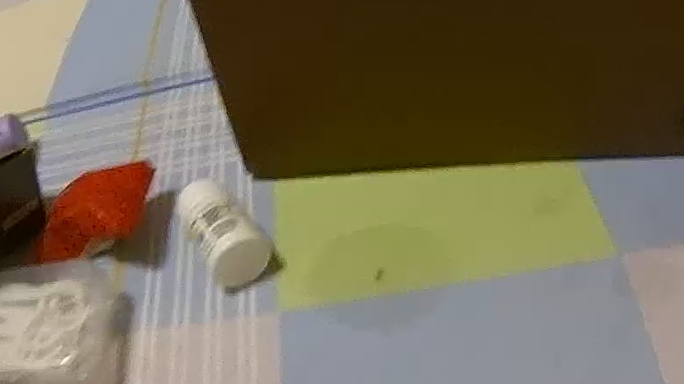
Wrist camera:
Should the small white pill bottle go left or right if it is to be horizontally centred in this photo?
Right
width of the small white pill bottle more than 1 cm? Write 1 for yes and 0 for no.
1
